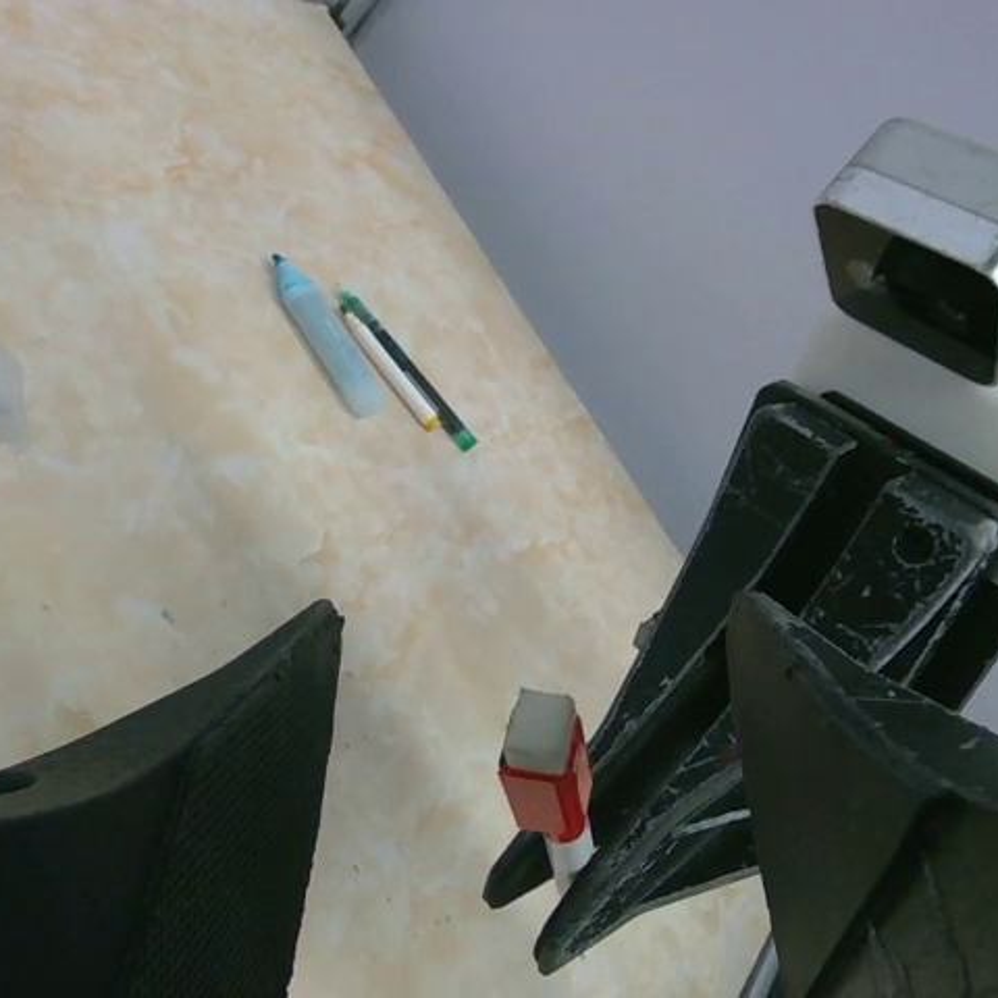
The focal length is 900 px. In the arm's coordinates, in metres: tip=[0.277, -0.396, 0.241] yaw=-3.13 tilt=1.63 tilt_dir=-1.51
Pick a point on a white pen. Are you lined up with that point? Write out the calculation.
White pen: pixel (406, 389)
Where the gripper would land if lowered vertically: (47, 950)
Gap right in the picture: about 0.078 m
Gap up in the picture: about 0.314 m
Picture right, in the arm's axes = (cos(yaw), sin(yaw)) = (cos(-3.13), sin(-3.13)) = (-1.000, -0.012)
Picture up, in the arm's axes = (-sin(yaw), cos(yaw)) = (0.012, -1.000)
Move = gap right * picture right + gap up * picture up = 0.078 * (-1.000, -0.012) + 0.314 * (0.012, -1.000) = (-0.074, -0.315) m
New position = tip + move = (0.277, -0.396) + (-0.074, -0.315) = (0.203, -0.711) m
Distance to move = sqrt((-0.074)^2 + (-0.315)^2) = 0.324 m
Lined up (within 0.02 m)? 0.324 >= 0.02, so no
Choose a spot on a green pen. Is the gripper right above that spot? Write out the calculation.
Green pen: pixel (456, 427)
Where the gripper would land if lowered vertically: (47, 950)
Gap right in the picture: about 0.115 m
Gap up in the picture: about 0.311 m
Picture right, in the arm's axes = (cos(yaw), sin(yaw)) = (cos(-3.13), sin(-3.13)) = (-1.000, -0.012)
Picture up, in the arm's axes = (-sin(yaw), cos(yaw)) = (0.012, -1.000)
Move = gap right * picture right + gap up * picture up = 0.115 * (-1.000, -0.012) + 0.311 * (0.012, -1.000) = (-0.111, -0.312) m
New position = tip + move = (0.277, -0.396) + (-0.111, -0.312) = (0.166, -0.708) m
Distance to move = sqrt((-0.111)^2 + (-0.312)^2) = 0.331 m
Lined up (within 0.02 m)? 0.331 >= 0.02, so no
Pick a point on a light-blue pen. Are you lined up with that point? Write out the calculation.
Light-blue pen: pixel (302, 300)
Where the gripper would land if lowered vertically: (47, 950)
Gap right in the picture: about 0.004 m
Gap up in the picture: about 0.323 m
Picture right, in the arm's axes = (cos(yaw), sin(yaw)) = (cos(-3.13), sin(-3.13)) = (-1.000, -0.012)
Picture up, in the arm's axes = (-sin(yaw), cos(yaw)) = (0.012, -1.000)
Move = gap right * picture right + gap up * picture up = 0.004 * (-1.000, -0.012) + 0.323 * (0.012, -1.000) = (0.000, -0.323) m
New position = tip + move = (0.277, -0.396) + (0.000, -0.323) = (0.277, -0.719) m
Distance to move = sqrt(0.000^2 + (-0.323)^2) = 0.323 m
Lined up (within 0.02 m)? 0.323 >= 0.02, so no
